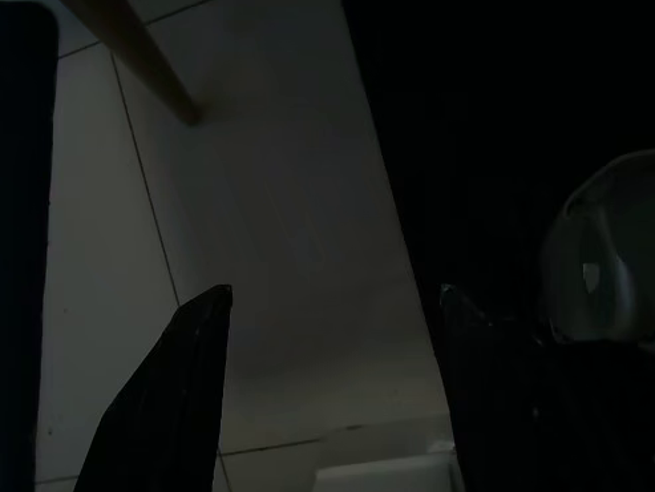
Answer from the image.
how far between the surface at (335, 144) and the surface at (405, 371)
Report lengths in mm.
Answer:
Around 276 millimetres, point to point.
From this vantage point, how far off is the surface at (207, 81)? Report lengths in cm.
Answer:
I'd estimate 64.5 centimetres.
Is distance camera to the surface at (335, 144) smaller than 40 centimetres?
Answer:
no
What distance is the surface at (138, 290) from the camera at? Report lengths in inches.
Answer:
Looks like 27.1 inches.
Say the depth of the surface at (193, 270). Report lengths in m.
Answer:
Looks like 0.673 metres.
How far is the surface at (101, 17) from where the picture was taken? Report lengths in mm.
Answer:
Maybe 405 millimetres.
